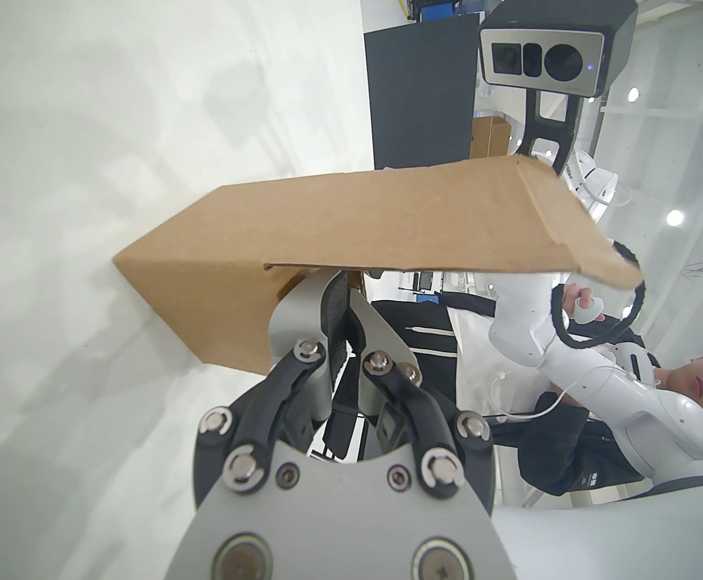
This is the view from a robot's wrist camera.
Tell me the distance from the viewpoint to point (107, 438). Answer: Approximately 4.3in
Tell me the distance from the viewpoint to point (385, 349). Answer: Approximately 3.9in
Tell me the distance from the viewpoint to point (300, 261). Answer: Approximately 3.5in
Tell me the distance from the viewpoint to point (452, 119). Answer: Approximately 34.1in
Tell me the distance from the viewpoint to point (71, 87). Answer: Approximately 3.5in
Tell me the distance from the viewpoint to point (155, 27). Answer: Approximately 4.5in
